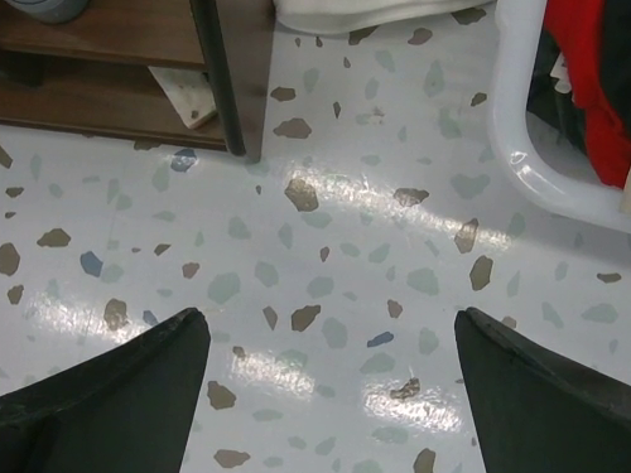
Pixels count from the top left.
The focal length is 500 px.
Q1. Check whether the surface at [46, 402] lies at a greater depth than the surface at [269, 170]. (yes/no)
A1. No.

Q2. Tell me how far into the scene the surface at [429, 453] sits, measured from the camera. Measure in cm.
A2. 28.8 cm.

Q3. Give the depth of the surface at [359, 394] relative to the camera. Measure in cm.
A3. 28.9 cm.

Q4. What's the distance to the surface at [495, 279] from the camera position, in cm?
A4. 28.4 cm.

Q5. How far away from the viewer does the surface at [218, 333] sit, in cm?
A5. 29.1 cm.

